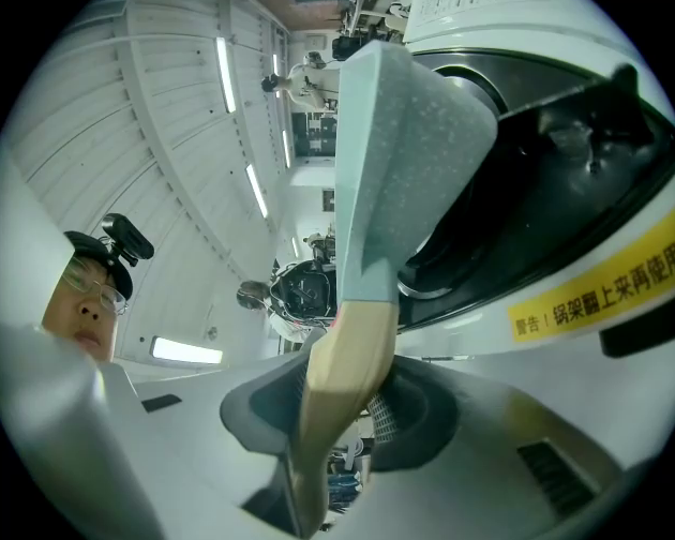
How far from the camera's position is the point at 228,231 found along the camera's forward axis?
9.201 feet

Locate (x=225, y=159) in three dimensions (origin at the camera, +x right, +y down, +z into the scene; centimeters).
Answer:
(-210.3, -207.4, 234.3)

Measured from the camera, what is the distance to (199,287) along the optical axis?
2.09 metres

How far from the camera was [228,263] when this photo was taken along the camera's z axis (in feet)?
9.21

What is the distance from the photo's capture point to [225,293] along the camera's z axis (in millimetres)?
2796

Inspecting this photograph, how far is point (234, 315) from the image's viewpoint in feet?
9.96

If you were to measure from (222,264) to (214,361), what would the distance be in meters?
1.71

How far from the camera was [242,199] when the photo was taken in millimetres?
3193

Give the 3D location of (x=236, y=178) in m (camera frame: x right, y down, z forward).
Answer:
(-2.124, -1.916, 2.824)

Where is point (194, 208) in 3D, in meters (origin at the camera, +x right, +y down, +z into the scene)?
(-1.940, -0.834, 1.710)

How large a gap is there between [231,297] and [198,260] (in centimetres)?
117.8

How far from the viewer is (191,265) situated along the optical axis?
191.8 cm

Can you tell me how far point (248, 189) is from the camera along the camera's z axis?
3360mm

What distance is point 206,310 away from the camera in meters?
2.21
